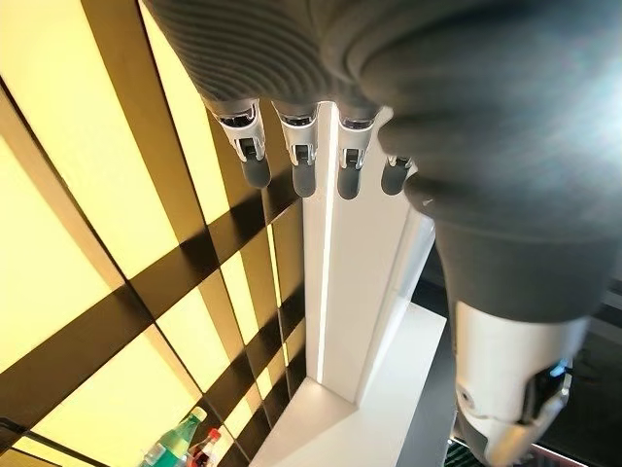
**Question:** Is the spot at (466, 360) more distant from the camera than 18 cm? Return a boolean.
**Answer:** False

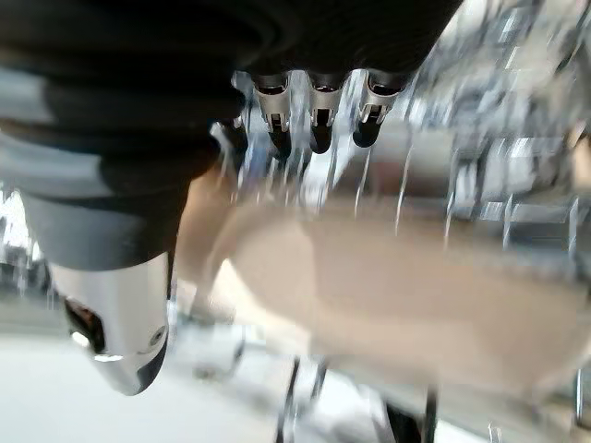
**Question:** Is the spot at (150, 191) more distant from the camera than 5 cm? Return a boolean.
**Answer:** True

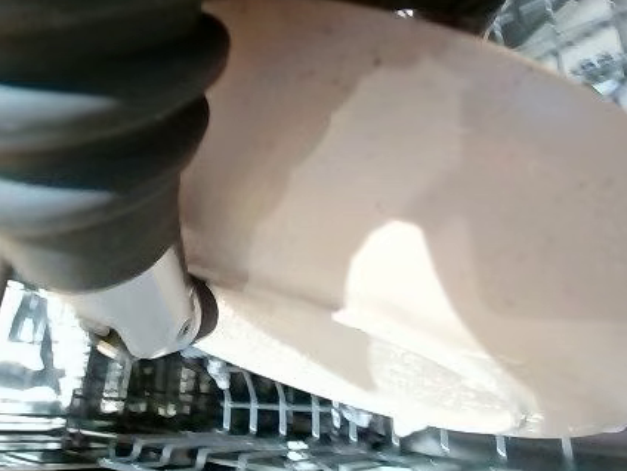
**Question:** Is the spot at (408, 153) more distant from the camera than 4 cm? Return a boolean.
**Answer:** True

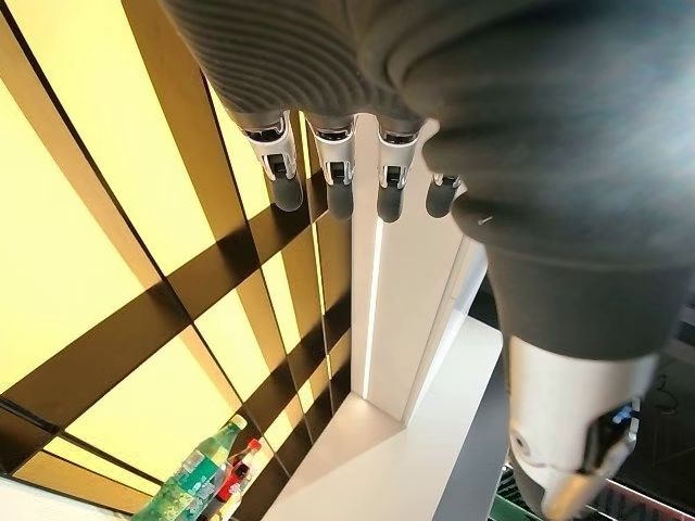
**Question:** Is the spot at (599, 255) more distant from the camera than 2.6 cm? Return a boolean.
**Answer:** True

